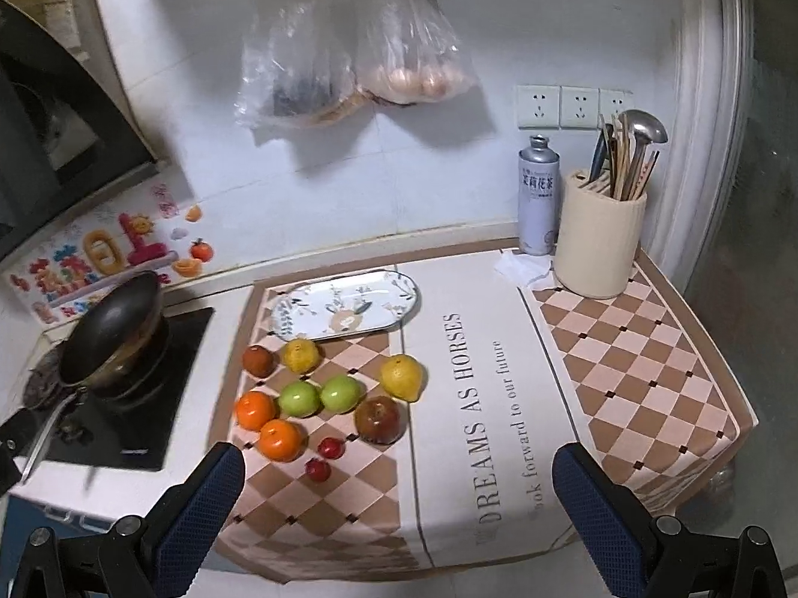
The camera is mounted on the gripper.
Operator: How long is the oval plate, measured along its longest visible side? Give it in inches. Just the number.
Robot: 11.0
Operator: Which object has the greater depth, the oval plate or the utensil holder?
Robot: oval plate
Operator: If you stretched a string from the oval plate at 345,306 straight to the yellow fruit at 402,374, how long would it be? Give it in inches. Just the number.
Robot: 9.3
